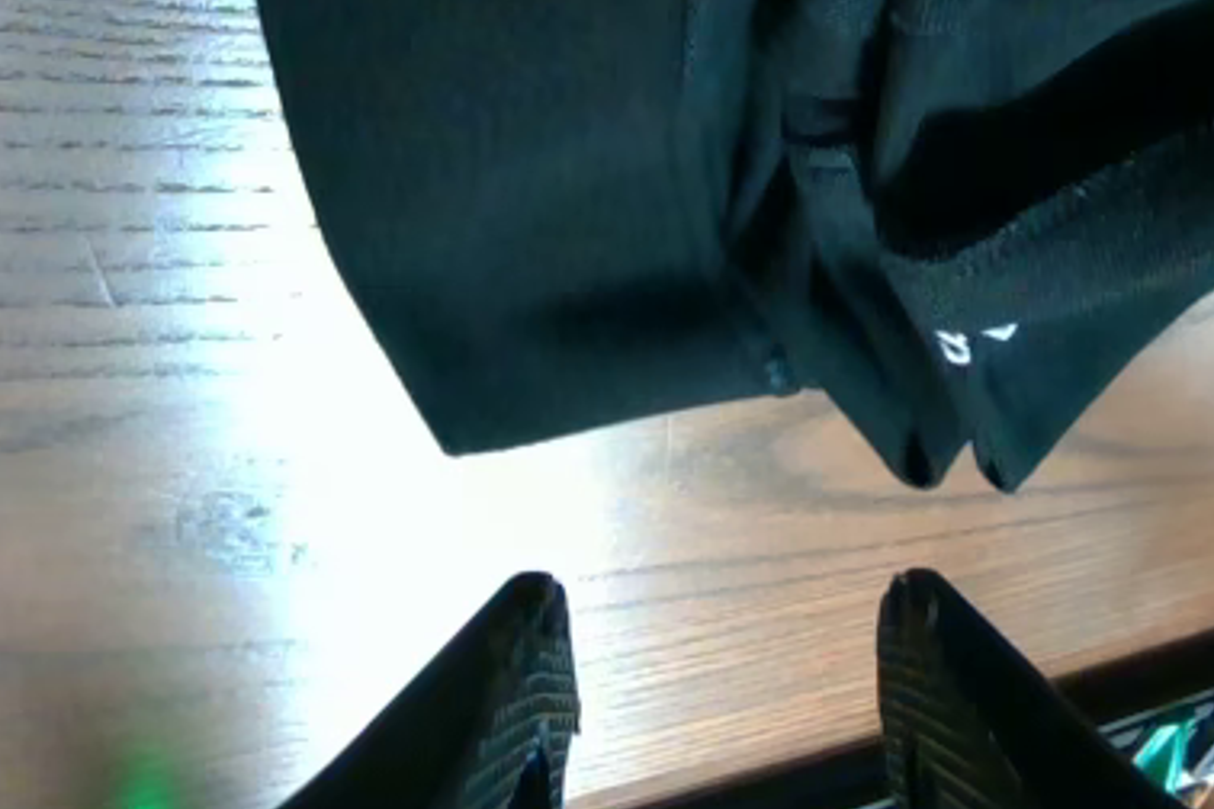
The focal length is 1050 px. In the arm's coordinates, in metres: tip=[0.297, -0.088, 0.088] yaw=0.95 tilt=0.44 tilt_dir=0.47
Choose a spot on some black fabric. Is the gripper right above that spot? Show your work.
Black fabric: pixel (859, 14)
Where the gripper would land: (500, 145)
Offset right in the picture: about 0.059 m
Offset up in the picture: about 0.014 m
Picture right, in the arm's axes = (cos(yaw), sin(yaw)) = (cos(0.95), sin(0.95)) = (0.582, 0.813)
Picture up, in the arm's axes = (-sin(yaw), cos(yaw)) = (-0.813, 0.582)
Move = offset right * picture right + offset up * picture up = 0.059 * (0.582, 0.813) + 0.014 * (-0.813, 0.582) = (0.023, 0.056) m
New position = tip + move = (0.297, -0.088) + (0.023, 0.056) = (0.320, -0.032) m
Length of the move = sqrt(0.023^2 + 0.056^2) = 0.061 m
Lined up (within 0.02 m)? 0.061 >= 0.02, so no
